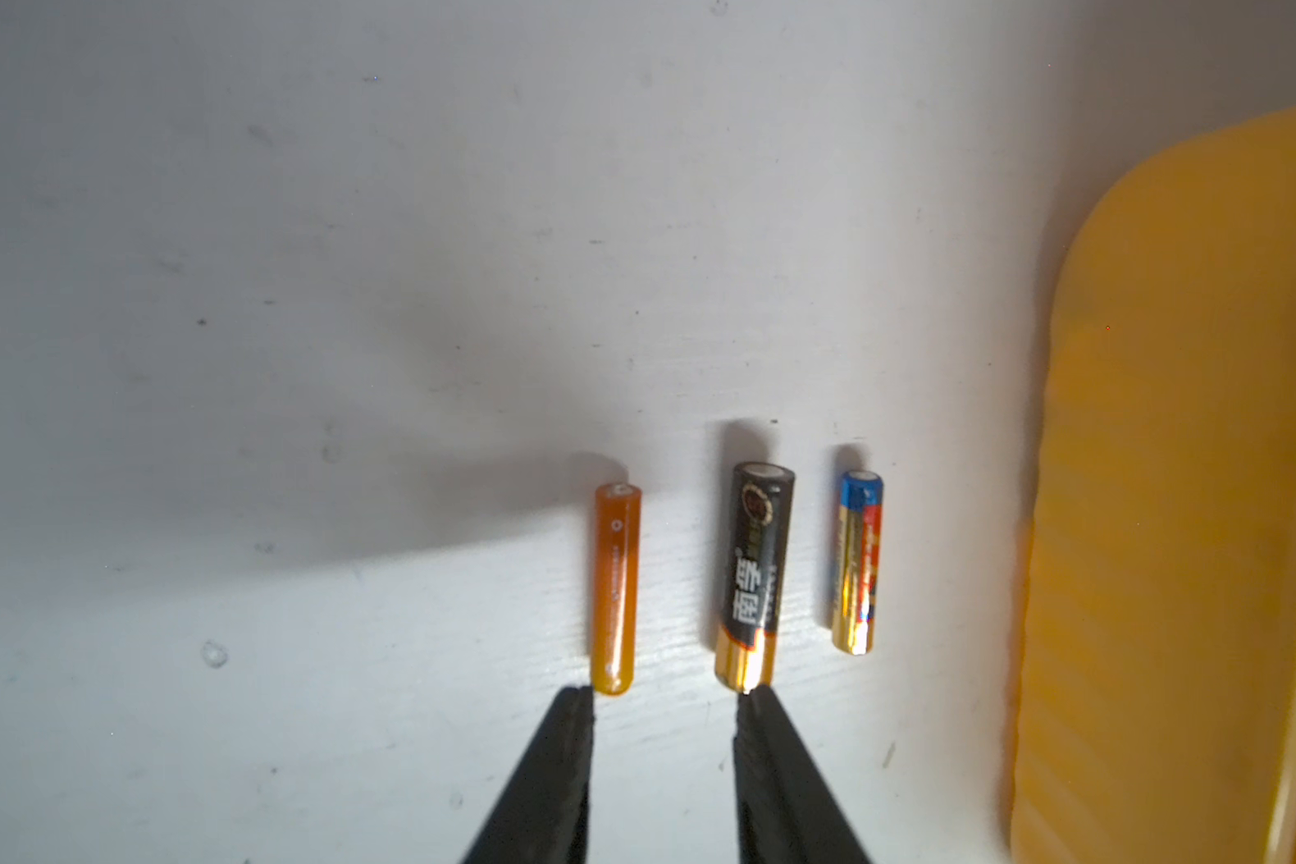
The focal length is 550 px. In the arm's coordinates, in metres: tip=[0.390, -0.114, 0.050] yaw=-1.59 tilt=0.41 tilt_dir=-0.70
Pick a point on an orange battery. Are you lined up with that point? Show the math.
Orange battery: at (619, 499)
Going straight down, the gripper lands at: (635, 618)
Error right in the image: about -0.003 m
Error up in the image: about 0.026 m
Image right, in the arm's axes = (cos(yaw), sin(yaw)) = (cos(-1.59), sin(-1.59)) = (-0.019, -1.000)
Image up, in the arm's axes = (-sin(yaw), cos(yaw)) = (1.000, -0.019)
Move = error right * image right + error up * image up = -0.003 * (-0.019, -1.000) + 0.026 * (1.000, -0.019) = (0.026, 0.003) m
New position = tip + move = (0.390, -0.114) + (0.026, 0.003) = (0.416, -0.111) m
Length of the move = sqrt(0.026^2 + 0.003^2) = 0.026 m
Lined up (within 0.02 m)? 0.026 >= 0.02, so no
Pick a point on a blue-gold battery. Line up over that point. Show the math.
Blue-gold battery: at (860, 485)
Going straight down, the gripper lands at: (635, 618)
Error right in the image: about 0.054 m
Error up in the image: about 0.024 m
Image right, in the arm's axes = (cos(yaw), sin(yaw)) = (cos(-1.59), sin(-1.59)) = (-0.019, -1.000)
Image up, in the arm's axes = (-sin(yaw), cos(yaw)) = (1.000, -0.019)
Move = error right * image right + error up * image up = 0.054 * (-0.019, -1.000) + 0.024 * (1.000, -0.019) = (0.023, -0.054) m
New position = tip + move = (0.390, -0.114) + (0.023, -0.054) = (0.413, -0.168) m
Length of the move = sqrt(0.023^2 + (-0.054)^2) = 0.059 m
Lined up already (within 0.02 m)? 0.059 >= 0.02, so no
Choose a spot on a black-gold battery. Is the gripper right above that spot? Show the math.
Black-gold battery: at (761, 482)
Going straight down, the gripper lands at: (635, 618)
Error right in the image: about 0.027 m
Error up in the image: about 0.029 m
Image right, in the arm's axes = (cos(yaw), sin(yaw)) = (cos(-1.59), sin(-1.59)) = (-0.019, -1.000)
Image up, in the arm's axes = (-sin(yaw), cos(yaw)) = (1.000, -0.019)
Move = error right * image right + error up * image up = 0.027 * (-0.019, -1.000) + 0.029 * (1.000, -0.019) = (0.028, -0.028) m
New position = tip + move = (0.390, -0.114) + (0.028, -0.028) = (0.418, -0.142) m
Length of the move = sqrt(0.028^2 + (-0.028)^2) = 0.040 m
Lined up (within 0.02 m)? 0.040 >= 0.02, so no
